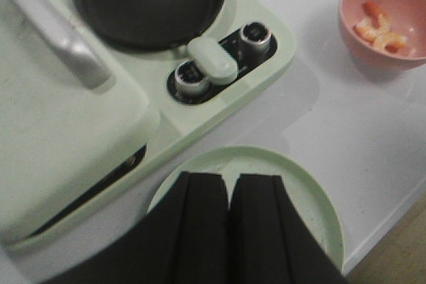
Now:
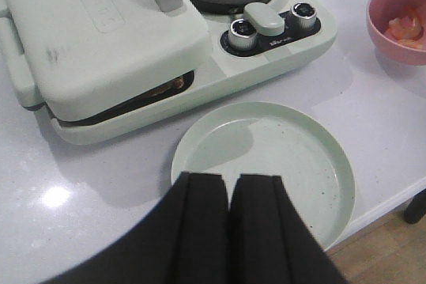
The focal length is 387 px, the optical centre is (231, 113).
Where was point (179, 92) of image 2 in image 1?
[132, 169]
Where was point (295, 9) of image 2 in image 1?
[245, 33]
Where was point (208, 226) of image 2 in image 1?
on the gripper
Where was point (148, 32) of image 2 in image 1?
[78, 120]
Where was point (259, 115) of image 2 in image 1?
[226, 160]
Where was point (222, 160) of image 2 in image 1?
hidden
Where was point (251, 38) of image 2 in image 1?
[202, 83]
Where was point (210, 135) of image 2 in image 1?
hidden
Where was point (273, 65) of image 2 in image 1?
[231, 105]
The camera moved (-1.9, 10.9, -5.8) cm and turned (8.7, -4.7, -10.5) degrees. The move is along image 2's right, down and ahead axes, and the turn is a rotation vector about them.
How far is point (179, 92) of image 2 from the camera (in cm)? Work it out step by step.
In image 1: (132, 169)
Lens distortion: small
With the camera's turn undone = (132, 169) rotated by (-8.7, 4.7, 10.5) degrees = (149, 212)
Parallax in y = 212 - 92 = 120 px
Pixels from centre = 212 - 113 = 99 px
Depth = (focal length * move down - pixels from centre * move ahead) / parallax = (387 * 10.9 - 99 * (-5.8)) / 120 = (4218.3 - (-574.2)) / 120 = 4792.5 / 120 = 39.9 cm
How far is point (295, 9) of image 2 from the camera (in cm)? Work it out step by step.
In image 1: (245, 33)
Lens distortion: small
With the camera's turn undone = (245, 33) rotated by (-8.7, 4.7, 10.5) degrees = (285, 99)
Parallax in y = 99 - 9 = 90 px
Pixels from centre = 99 - 113 = -14 px
Depth = (focal length * move down - pixels from centre * move ahead) / parallax = (387 * 10.9 - (-14) * (-5.8)) / 90 = (4218.3 - 81.2) / 90 = 4137.1 / 90 = 46.0 cm
